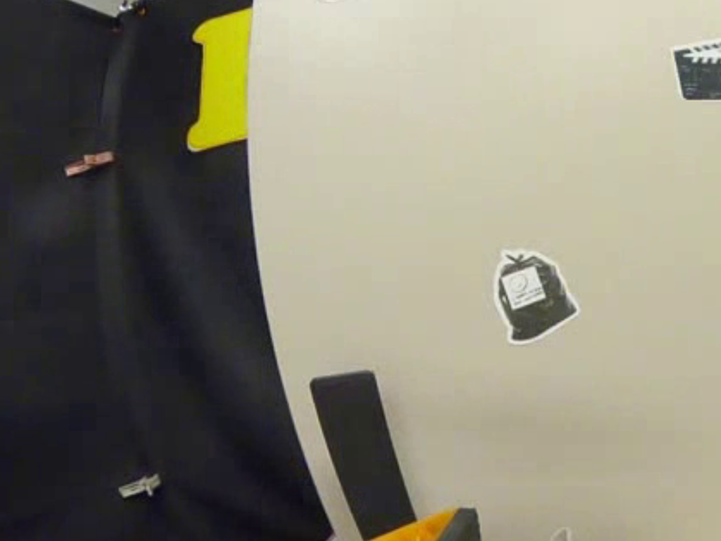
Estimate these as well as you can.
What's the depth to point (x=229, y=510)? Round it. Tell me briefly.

It's 96 centimetres away.

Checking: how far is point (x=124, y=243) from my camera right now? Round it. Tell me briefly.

Estimated at 104 centimetres.

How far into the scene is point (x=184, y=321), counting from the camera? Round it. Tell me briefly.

Its depth is about 99 centimetres.

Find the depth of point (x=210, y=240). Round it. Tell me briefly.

The camera is 100 centimetres from point (x=210, y=240).

